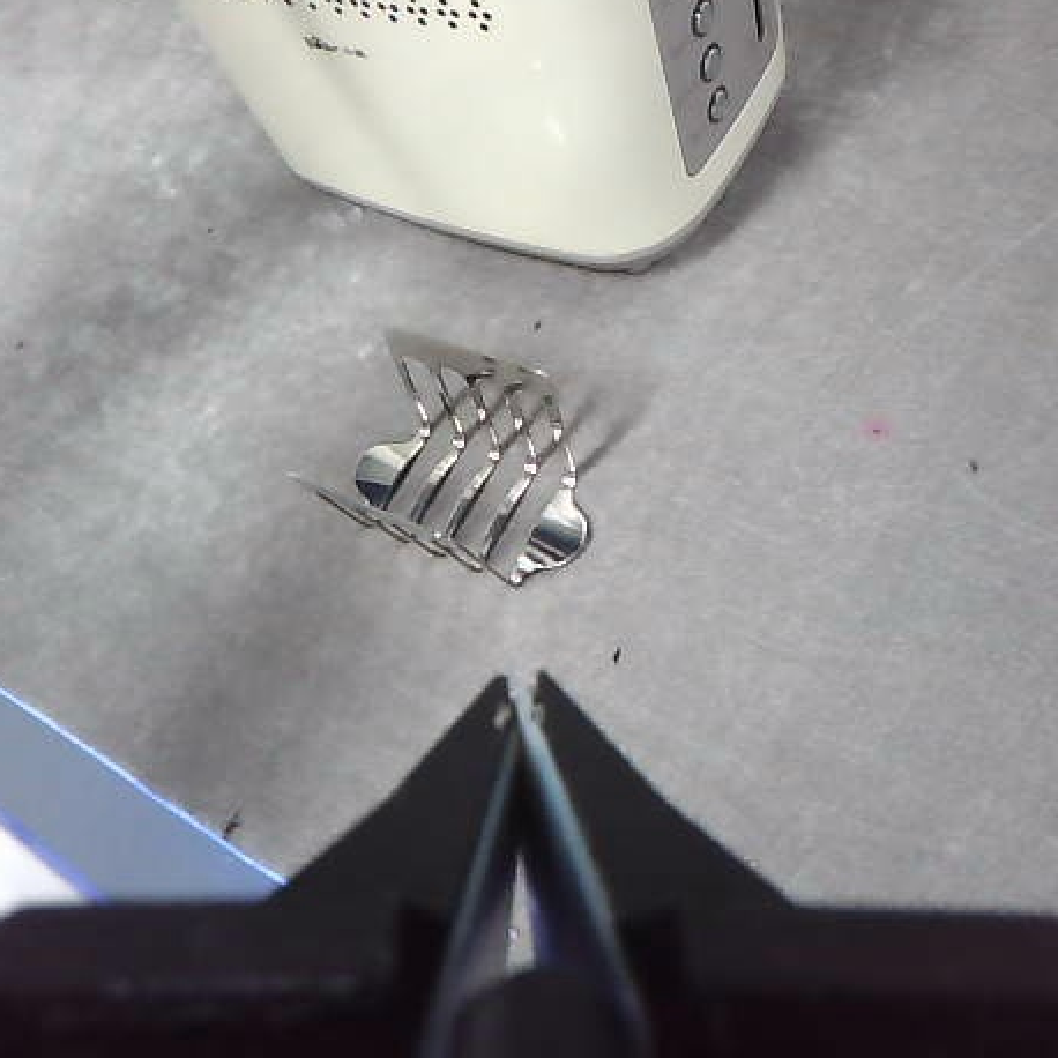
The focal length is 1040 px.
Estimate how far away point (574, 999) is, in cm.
7.1
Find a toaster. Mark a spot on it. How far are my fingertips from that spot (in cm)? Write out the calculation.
Where the fingertips would meet: pixel (530, 749), depth ≈ 12.3 cm
Toaster: pixel (562, 105), depth ≈ 37.7 cm
Forward = object depth - fingertip depth = 37.7 - 12.3 = 25.4 cm
Right of the fingertips ≈ 1.4 cm
Down from the fingertips ≈ -17.3 cm
Straight-line distance = √(forward² + right² + down²) = √(25.4² + 1.4² + (-17.3)²) = 30.8 cm
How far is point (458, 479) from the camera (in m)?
0.447
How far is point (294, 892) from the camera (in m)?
0.079
